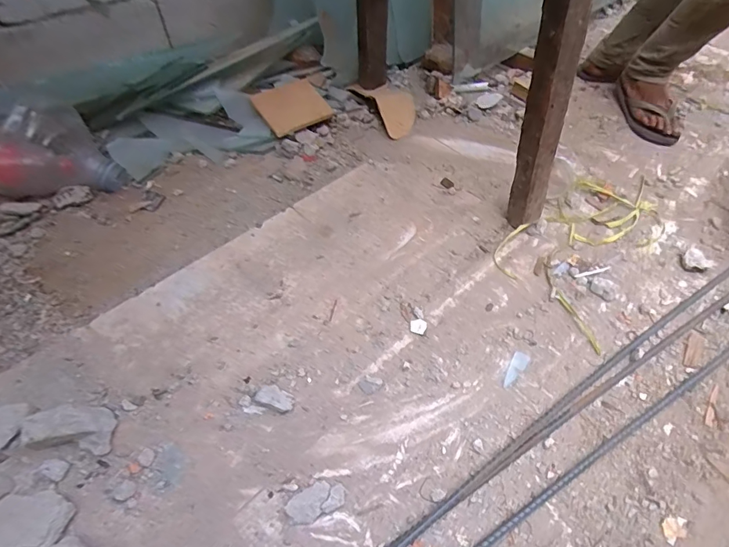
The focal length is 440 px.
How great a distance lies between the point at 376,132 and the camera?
106.6 cm

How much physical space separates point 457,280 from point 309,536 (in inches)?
18.23

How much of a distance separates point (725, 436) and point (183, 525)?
0.776 meters

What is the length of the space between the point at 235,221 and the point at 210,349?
0.274m

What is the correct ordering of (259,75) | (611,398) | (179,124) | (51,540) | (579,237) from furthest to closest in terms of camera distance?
(259,75) → (179,124) → (579,237) → (611,398) → (51,540)

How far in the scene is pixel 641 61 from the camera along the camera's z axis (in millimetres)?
1070

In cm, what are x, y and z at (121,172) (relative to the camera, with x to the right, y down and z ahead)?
(-48.8, -20.6, 94.8)

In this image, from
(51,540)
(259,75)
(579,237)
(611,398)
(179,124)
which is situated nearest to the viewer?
(51,540)

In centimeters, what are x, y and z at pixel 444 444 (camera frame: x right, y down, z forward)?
(11.7, 24.5, 61.4)

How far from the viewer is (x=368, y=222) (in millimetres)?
878

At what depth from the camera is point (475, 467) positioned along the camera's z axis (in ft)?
1.956

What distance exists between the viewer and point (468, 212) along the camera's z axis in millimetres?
902

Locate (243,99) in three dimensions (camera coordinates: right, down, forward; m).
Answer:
(-0.268, -0.393, 1.021)

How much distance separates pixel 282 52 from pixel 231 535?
41.53 inches

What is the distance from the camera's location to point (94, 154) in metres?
0.887

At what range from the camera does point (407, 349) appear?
0.712 metres

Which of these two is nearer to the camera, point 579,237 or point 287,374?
point 287,374

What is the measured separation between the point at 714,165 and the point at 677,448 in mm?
790

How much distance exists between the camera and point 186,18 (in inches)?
44.00

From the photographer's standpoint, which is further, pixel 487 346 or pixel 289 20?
pixel 289 20

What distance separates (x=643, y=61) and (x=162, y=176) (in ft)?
3.952

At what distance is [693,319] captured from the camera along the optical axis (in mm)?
736
